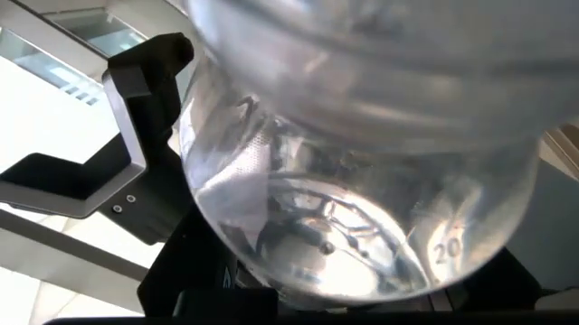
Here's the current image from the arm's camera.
Operator: Is distance camera to pixel (566, 272) smaller than 56in? Write 1 for yes and 0 for no.
Robot: 1
Operator: How far does pixel (566, 272) sit from pixel (564, 193)? A rough figure will do.
Robot: Somewhere around 12in.
Operator: How far is it from pixel (569, 260) over to pixel (571, 245)? A rough figure will do.
Robot: Approximately 2in.
